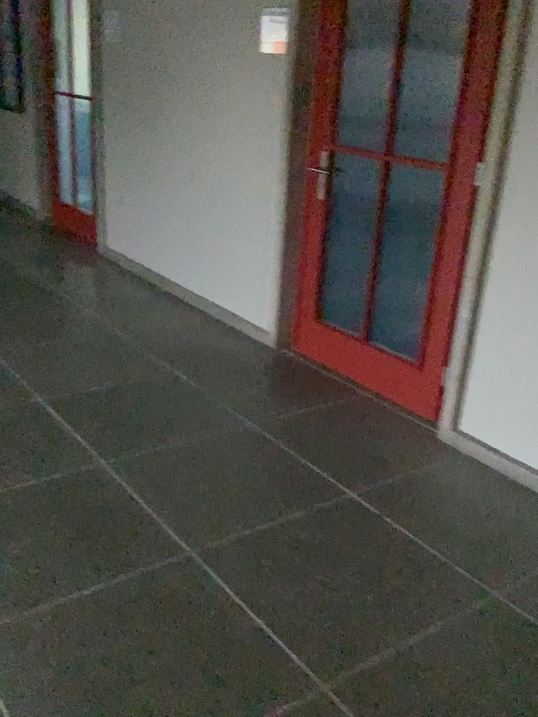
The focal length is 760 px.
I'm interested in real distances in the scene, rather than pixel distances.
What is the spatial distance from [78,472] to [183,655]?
1033 mm

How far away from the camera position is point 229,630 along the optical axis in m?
2.12

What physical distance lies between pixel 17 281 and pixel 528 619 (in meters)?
3.92

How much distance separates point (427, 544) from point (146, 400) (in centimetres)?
150

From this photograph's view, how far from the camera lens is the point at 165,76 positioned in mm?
4774

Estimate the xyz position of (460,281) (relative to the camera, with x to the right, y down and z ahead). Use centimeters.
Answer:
(77, -31, 305)

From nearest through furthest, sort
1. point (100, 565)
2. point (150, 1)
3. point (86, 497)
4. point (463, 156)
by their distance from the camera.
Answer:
1. point (100, 565)
2. point (86, 497)
3. point (463, 156)
4. point (150, 1)

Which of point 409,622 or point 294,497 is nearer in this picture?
point 409,622

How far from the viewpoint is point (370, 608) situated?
7.29ft

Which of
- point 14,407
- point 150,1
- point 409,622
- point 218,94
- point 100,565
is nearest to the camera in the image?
point 409,622

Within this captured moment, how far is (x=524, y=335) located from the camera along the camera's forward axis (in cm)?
288

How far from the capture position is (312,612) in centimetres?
220

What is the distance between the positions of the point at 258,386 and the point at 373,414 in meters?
0.60

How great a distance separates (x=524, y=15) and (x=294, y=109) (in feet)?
4.58

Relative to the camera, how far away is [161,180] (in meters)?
4.97

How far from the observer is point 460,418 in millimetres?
3210

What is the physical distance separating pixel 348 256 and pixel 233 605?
6.65ft

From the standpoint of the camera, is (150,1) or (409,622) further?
(150,1)

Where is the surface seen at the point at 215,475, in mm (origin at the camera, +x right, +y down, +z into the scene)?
(-202, 445, 2893)

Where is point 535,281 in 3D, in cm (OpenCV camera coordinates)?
(99, -29, 281)

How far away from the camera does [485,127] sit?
2881 mm

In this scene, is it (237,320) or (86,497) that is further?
(237,320)

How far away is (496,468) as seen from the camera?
3049 millimetres
